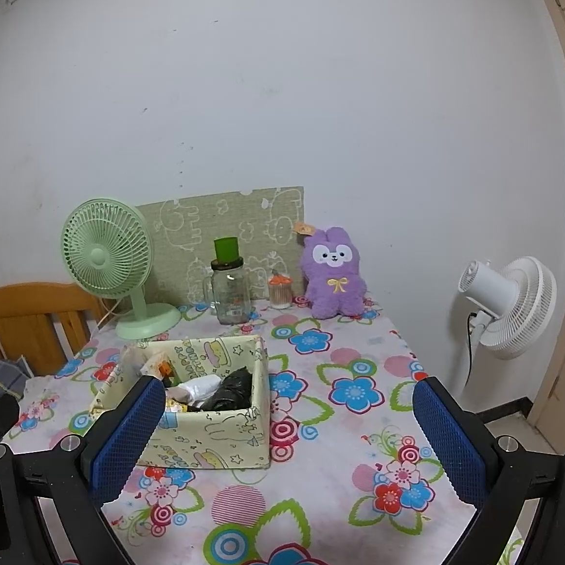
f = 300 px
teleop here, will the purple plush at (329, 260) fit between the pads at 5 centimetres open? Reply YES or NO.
NO
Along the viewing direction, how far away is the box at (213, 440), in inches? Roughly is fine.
It's roughly 11 inches from the lens.
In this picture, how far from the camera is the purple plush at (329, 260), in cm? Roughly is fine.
About 66 centimetres from the camera.
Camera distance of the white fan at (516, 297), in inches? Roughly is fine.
Estimated at 24 inches.
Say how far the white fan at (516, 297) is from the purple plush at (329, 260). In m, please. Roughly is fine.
Around 0.49 metres.
